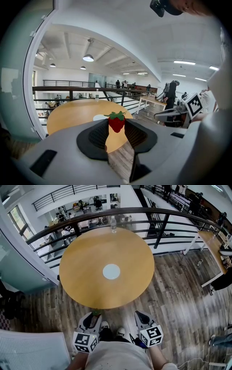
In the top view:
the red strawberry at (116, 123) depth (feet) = 0.3
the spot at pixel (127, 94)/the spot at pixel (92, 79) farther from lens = spot at pixel (92, 79)
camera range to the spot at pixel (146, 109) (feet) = 9.0
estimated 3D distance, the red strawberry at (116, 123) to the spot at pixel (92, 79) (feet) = 23.2
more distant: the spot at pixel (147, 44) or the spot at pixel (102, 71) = spot at pixel (102, 71)
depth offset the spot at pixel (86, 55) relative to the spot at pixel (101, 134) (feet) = 6.5
